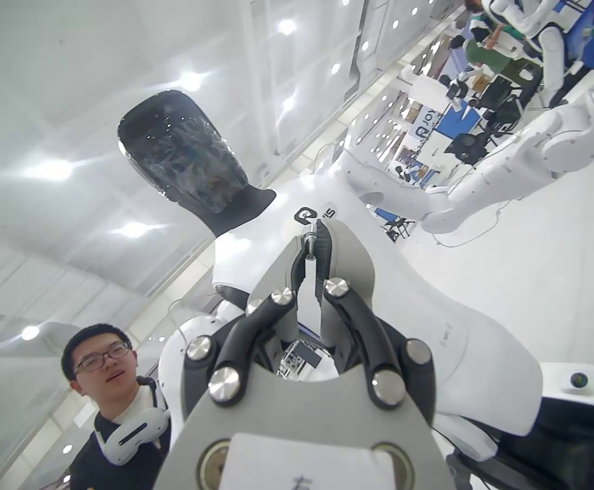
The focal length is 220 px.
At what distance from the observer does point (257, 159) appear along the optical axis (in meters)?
4.79

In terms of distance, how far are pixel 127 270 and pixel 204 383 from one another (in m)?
5.07

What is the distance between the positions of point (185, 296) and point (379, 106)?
260.73 inches

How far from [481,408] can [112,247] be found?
4.71 metres

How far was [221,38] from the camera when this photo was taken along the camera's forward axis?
298.0 centimetres

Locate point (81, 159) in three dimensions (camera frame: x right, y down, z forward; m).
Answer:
(-2.910, -0.966, 2.601)

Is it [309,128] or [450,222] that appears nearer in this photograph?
[450,222]

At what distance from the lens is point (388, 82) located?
567.1 cm

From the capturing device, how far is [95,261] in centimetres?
337.5

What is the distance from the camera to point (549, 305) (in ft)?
3.66

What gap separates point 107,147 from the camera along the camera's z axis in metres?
2.75

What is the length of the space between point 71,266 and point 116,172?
168.1 cm

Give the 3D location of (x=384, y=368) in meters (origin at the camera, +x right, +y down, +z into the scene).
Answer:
(0.023, 0.038, 0.063)

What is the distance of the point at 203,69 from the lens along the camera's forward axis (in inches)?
120.81

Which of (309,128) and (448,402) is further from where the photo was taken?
(309,128)

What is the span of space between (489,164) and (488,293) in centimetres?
164.5

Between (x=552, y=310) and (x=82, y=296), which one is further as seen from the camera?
(x=82, y=296)

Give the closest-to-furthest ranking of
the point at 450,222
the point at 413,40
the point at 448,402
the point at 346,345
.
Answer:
the point at 346,345, the point at 448,402, the point at 450,222, the point at 413,40

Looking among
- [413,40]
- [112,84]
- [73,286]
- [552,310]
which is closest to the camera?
[552,310]

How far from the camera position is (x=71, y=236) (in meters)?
2.94

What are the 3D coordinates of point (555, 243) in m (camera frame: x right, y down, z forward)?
(1.546, 0.055, 1.312)

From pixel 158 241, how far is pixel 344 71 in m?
5.46

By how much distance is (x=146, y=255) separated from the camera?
4.02 m
